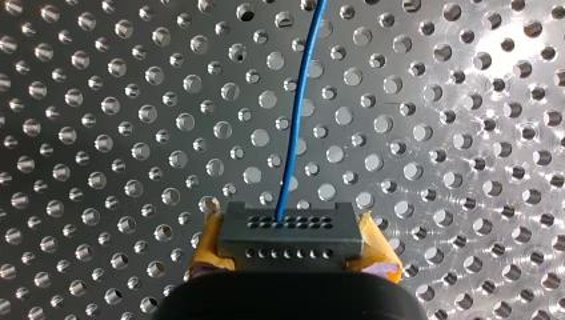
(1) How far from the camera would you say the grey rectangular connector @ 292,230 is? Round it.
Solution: 12 cm
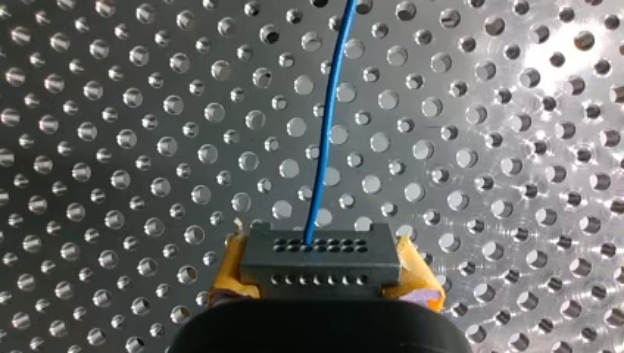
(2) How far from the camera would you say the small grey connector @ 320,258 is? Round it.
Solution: 12 cm
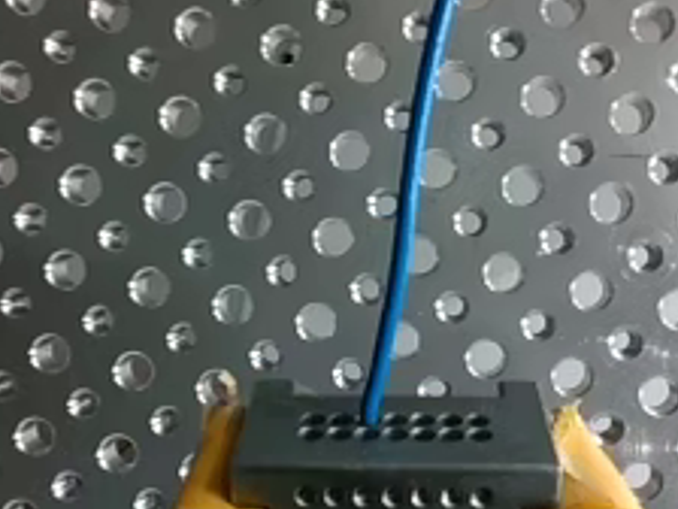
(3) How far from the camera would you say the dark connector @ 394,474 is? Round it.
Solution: 11 cm
